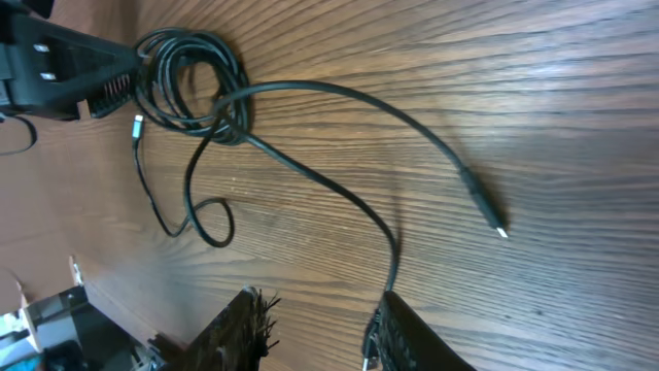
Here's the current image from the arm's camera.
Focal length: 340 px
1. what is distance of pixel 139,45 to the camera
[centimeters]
35.4
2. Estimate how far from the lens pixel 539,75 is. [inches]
6.0
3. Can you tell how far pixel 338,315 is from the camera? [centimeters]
27.7
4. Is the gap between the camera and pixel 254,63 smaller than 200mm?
nope
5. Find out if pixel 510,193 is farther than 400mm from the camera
nope
